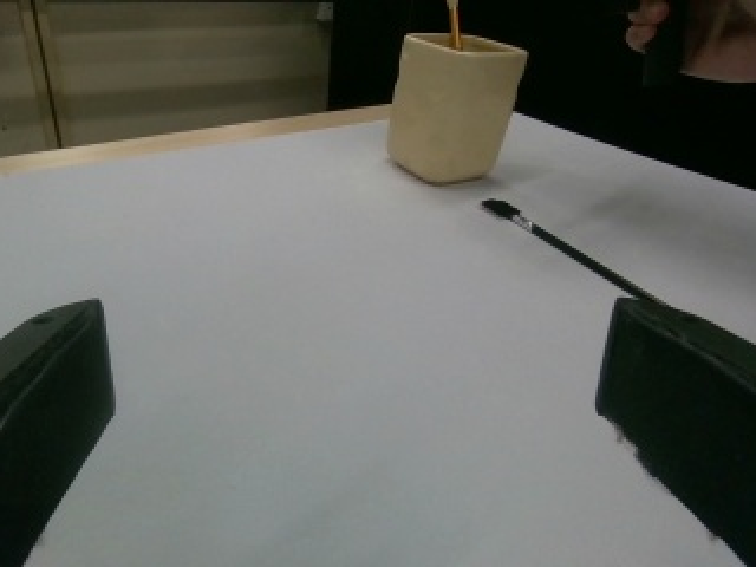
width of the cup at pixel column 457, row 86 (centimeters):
9.8
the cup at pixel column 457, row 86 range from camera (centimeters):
40.2
